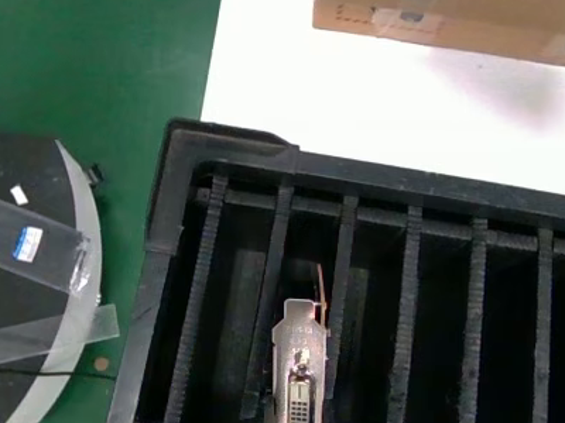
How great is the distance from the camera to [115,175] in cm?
116.0

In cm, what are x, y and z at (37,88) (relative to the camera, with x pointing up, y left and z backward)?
(27.6, 54.7, -121.6)

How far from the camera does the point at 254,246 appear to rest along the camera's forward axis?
0.43 meters

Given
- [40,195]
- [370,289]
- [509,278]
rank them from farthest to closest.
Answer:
[40,195], [370,289], [509,278]

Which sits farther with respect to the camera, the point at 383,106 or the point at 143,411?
the point at 383,106

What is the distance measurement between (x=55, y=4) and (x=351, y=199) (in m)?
1.21

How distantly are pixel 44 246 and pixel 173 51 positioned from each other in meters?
0.59

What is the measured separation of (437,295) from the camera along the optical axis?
1.230ft

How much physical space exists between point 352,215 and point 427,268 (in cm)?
7.8

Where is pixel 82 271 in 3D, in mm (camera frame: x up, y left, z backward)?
(-95, 316, -867)

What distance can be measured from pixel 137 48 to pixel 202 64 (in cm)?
15.5

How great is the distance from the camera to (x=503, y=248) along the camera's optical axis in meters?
0.34

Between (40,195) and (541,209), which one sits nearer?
(541,209)

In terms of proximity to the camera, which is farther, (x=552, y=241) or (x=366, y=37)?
(x=366, y=37)

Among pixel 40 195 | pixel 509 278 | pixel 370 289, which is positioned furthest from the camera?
pixel 40 195

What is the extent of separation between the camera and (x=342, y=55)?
50.9cm

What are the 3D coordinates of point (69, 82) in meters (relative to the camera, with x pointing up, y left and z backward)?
(0.289, 0.476, -1.222)

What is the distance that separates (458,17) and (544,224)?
219 mm

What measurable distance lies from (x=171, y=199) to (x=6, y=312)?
67.2 centimetres

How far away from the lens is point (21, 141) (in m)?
0.92

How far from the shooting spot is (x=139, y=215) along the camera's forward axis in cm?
113.7

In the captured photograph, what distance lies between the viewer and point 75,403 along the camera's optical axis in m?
1.05

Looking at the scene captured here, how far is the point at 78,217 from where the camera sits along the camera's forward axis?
0.90 metres
